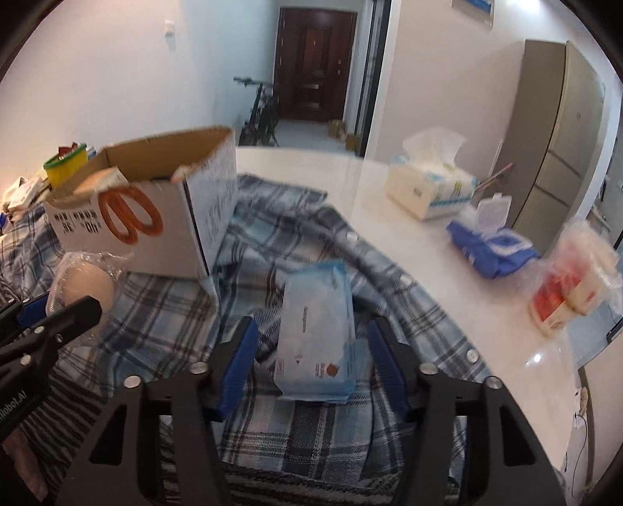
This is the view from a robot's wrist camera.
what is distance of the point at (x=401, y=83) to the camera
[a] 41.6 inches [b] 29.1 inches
[a] 41.6 inches
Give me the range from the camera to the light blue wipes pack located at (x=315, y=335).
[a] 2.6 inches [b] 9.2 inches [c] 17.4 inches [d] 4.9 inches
[d] 4.9 inches
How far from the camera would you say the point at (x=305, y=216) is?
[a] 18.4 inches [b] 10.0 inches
[b] 10.0 inches
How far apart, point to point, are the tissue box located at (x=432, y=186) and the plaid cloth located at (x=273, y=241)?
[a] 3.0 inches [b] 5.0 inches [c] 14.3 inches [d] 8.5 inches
[d] 8.5 inches
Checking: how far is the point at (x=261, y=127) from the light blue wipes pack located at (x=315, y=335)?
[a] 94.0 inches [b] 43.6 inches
[a] 94.0 inches
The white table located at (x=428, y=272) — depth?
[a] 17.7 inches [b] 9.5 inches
[b] 9.5 inches
